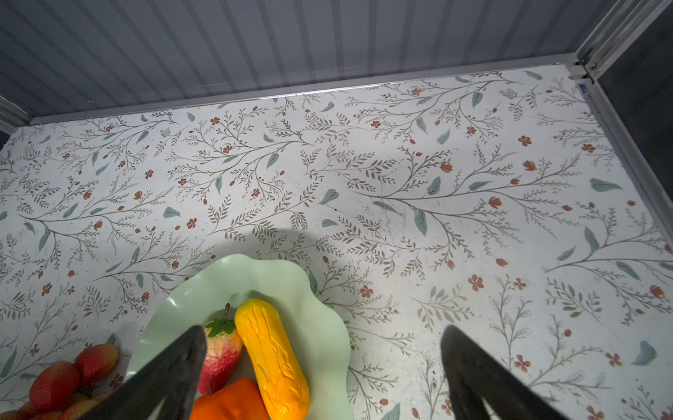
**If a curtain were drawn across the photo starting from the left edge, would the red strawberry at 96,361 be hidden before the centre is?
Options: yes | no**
yes

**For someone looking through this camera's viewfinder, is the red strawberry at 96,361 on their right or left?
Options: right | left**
left

